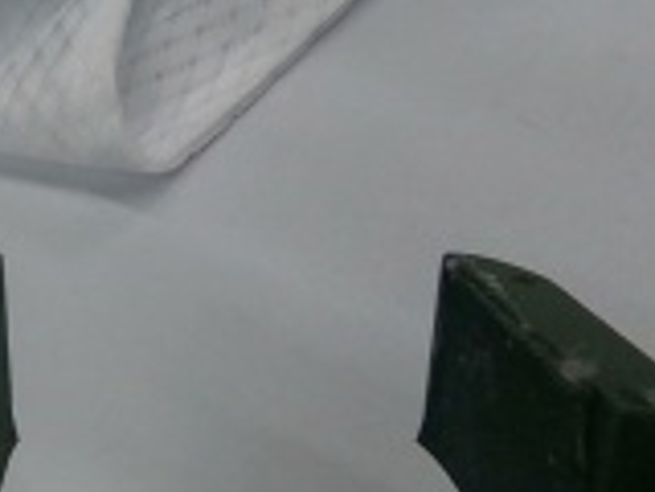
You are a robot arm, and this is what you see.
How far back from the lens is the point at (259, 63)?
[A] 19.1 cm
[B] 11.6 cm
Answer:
A
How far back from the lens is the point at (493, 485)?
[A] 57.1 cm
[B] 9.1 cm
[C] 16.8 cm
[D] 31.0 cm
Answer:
B
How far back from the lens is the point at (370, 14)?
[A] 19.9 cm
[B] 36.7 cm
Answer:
A
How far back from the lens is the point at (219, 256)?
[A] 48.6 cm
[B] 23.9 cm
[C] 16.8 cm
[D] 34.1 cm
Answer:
C
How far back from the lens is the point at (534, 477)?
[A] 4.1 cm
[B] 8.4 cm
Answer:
B
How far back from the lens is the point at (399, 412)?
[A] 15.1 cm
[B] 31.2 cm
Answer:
A
